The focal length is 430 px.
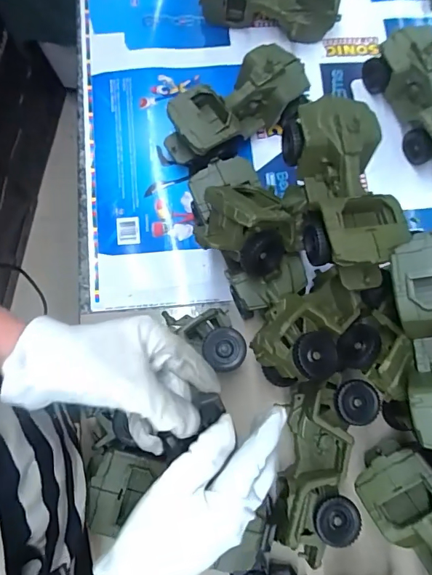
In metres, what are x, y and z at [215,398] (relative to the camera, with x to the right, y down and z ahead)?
(0.000, 0.087, 0.337)

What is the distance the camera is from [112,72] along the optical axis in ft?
1.897

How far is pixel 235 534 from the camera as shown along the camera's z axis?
295mm

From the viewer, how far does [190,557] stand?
0.283 m

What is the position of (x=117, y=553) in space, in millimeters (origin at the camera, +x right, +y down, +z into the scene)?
(-63, 171, 275)

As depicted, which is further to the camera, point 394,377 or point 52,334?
point 394,377

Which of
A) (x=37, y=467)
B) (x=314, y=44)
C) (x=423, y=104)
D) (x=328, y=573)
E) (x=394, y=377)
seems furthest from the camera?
(x=314, y=44)

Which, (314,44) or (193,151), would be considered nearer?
(193,151)

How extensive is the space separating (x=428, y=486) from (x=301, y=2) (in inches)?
22.30

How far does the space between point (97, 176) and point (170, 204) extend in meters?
0.101

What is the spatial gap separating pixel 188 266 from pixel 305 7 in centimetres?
35.8

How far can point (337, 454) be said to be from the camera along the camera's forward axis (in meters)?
0.433

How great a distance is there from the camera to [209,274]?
1.749 ft

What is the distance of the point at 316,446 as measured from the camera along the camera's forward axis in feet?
1.464

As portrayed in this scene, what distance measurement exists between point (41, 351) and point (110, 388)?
5.3cm

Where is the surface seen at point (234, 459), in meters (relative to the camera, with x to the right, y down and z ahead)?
(0.013, 0.122, 0.301)

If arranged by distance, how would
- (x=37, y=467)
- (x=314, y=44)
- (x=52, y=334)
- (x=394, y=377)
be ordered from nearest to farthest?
1. (x=52, y=334)
2. (x=37, y=467)
3. (x=394, y=377)
4. (x=314, y=44)

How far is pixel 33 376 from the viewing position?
281 mm

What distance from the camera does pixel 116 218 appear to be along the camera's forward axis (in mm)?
538

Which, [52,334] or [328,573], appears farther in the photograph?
[328,573]

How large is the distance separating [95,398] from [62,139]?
1.216 m

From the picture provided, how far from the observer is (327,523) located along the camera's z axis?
40.5 cm

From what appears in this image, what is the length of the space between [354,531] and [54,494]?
0.899 ft
